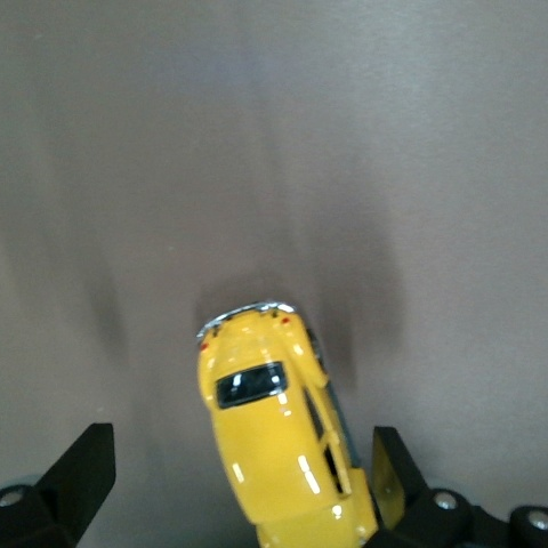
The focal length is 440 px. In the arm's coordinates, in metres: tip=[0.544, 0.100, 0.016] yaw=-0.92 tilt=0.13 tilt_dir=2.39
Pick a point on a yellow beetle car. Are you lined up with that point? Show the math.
Yellow beetle car: pixel (300, 488)
Where the gripper would land: (247, 436)
Error right in the picture ≈ 0.021 m
Error up in the picture ≈ -0.009 m
Picture right, in the arm's axes = (cos(yaw), sin(yaw)) = (cos(-0.92), sin(-0.92)) = (0.606, -0.796)
Picture up, in the arm's axes = (-sin(yaw), cos(yaw)) = (0.796, 0.606)
Move = error right × picture right + error up × picture up = 0.021 × (0.606, -0.796) + (-0.009) × (0.796, 0.606) = (0.006, -0.022) m
Goal = tip + move = (0.544, 0.100) + (0.006, -0.022) = (0.550, 0.078) m
Length of the move = √(0.006² + (-0.022)²) = 0.023 m
Lined up (within 0.02 m)? 0.023 ≥ 0.02, so no
